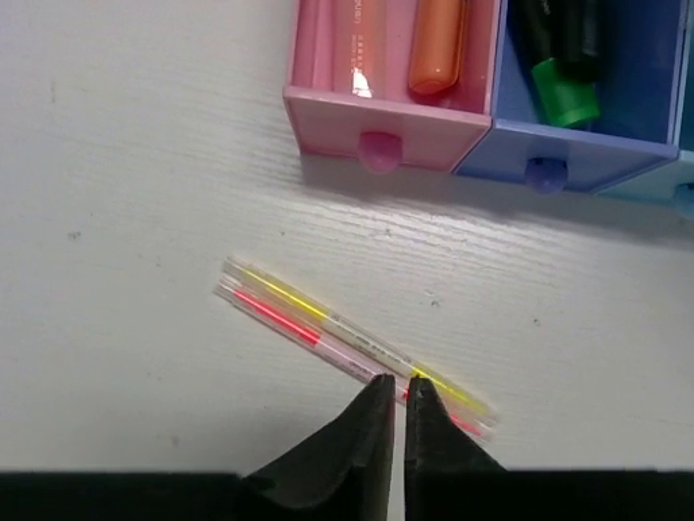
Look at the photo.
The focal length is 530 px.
The fingertips would draw even with the pink bin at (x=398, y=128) after a forward move of 10.9 centimetres.
